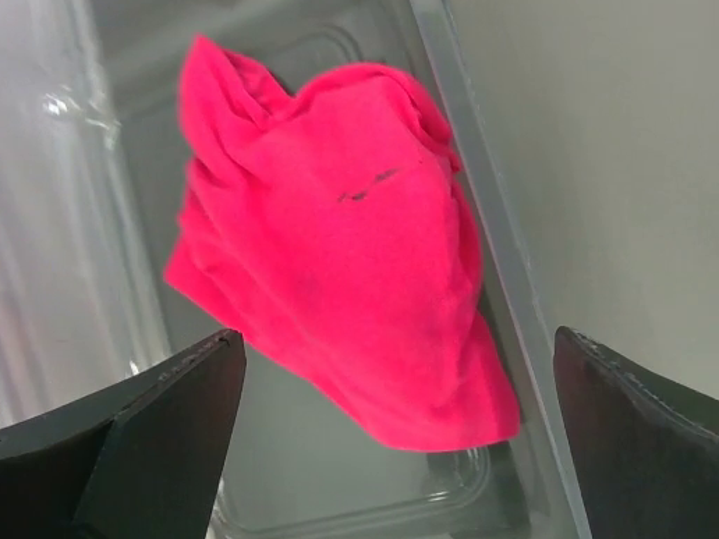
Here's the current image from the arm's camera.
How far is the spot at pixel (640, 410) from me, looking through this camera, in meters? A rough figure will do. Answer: 0.09 m
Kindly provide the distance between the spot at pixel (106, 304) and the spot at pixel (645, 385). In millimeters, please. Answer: 365 mm
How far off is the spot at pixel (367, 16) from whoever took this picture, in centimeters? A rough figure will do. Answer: 32 cm
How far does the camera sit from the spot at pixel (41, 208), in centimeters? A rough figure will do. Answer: 36 cm
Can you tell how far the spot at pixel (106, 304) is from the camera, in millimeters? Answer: 383 mm
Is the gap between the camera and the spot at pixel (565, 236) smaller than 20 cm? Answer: no
